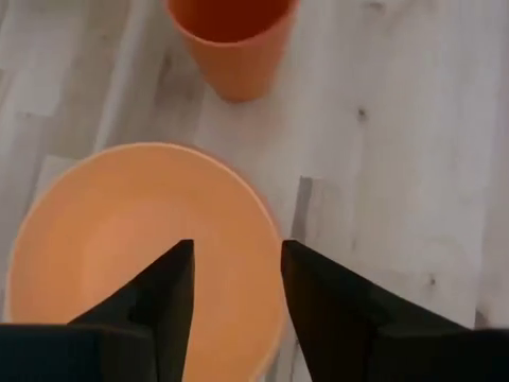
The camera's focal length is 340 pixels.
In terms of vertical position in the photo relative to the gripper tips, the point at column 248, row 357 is further down.
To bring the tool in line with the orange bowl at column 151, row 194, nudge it left.
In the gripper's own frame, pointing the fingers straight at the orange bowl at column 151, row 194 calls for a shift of 54 millimetres left and 40 millimetres down.
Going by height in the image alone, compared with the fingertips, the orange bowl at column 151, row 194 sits higher.
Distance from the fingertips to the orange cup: 232 millimetres.
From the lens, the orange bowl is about 270 millimetres away.
